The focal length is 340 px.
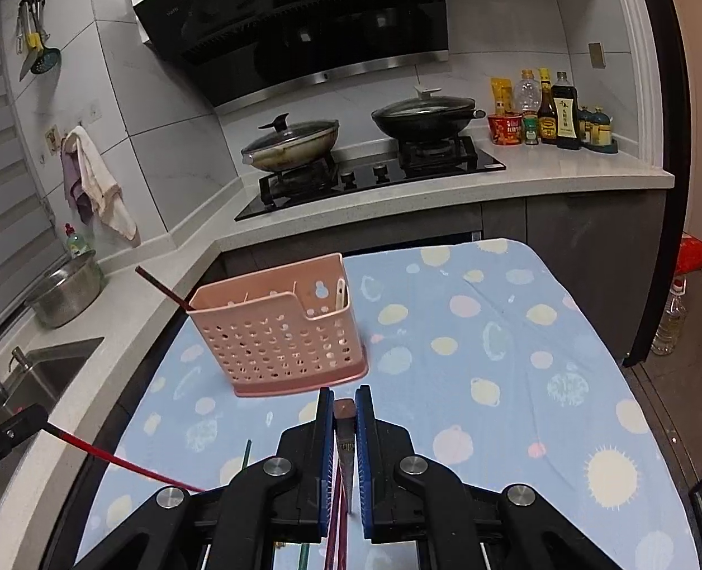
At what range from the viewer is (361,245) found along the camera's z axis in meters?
0.85

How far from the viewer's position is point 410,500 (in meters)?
0.06

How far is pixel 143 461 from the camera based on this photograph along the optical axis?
0.35m

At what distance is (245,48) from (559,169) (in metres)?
1.03

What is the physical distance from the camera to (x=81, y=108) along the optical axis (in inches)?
25.64

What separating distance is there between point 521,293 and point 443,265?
0.14 metres

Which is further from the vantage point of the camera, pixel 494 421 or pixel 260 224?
pixel 260 224

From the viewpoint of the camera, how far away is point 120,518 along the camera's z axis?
276 millimetres

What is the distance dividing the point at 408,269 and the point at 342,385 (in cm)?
26.0

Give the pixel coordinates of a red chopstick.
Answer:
(119,460)

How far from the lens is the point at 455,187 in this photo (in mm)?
753

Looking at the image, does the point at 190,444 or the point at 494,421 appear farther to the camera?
the point at 190,444

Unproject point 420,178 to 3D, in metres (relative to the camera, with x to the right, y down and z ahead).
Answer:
(0.176, -0.272, 0.843)

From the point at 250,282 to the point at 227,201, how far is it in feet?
3.00

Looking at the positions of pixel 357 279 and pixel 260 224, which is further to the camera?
pixel 260 224

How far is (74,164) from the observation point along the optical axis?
701 millimetres

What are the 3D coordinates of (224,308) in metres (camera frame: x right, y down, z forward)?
(-0.135, 0.023, 0.353)

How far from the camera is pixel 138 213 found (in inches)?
32.58
